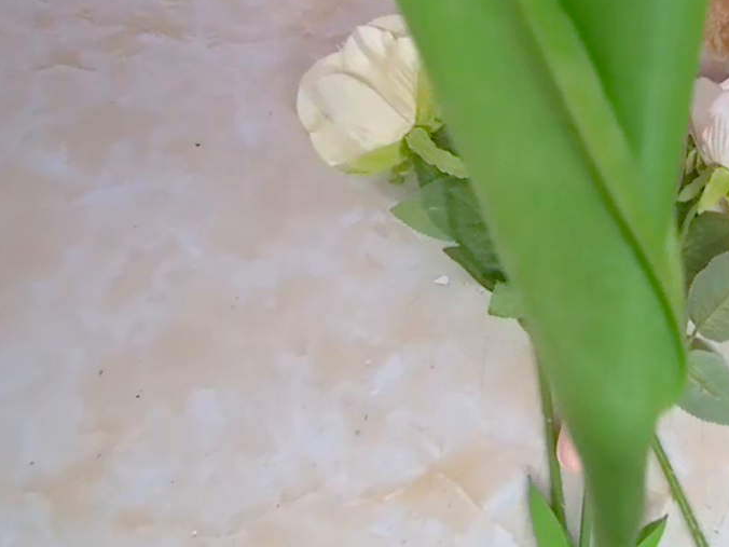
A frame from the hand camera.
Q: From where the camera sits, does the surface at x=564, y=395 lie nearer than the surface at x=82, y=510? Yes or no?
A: Yes
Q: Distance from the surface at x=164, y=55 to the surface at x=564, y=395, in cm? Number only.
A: 40.9
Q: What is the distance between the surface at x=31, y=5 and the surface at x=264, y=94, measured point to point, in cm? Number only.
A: 12.5
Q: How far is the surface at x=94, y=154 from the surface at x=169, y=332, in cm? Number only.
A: 9.9
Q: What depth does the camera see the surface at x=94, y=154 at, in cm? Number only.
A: 43.4
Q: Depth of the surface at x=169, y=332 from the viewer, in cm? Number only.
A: 39.9
